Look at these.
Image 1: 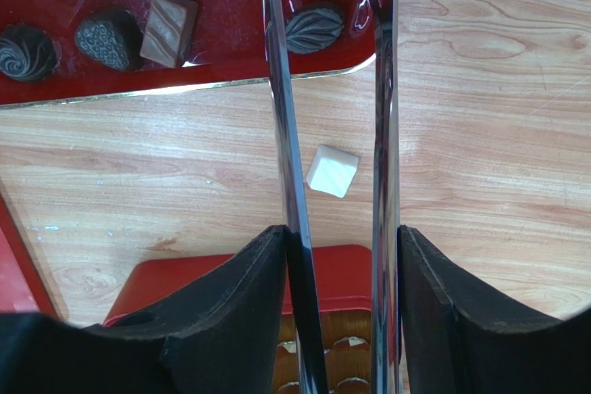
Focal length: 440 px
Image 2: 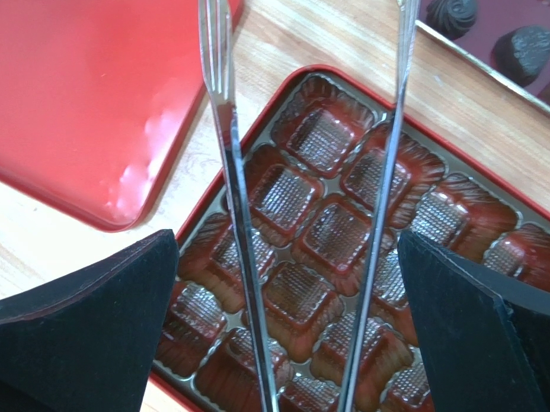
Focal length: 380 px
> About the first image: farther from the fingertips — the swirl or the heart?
The swirl
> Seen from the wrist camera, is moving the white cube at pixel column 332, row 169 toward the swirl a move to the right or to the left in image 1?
Left
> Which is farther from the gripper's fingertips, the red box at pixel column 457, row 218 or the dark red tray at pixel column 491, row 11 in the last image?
The dark red tray
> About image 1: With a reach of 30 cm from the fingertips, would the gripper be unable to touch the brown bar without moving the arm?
No
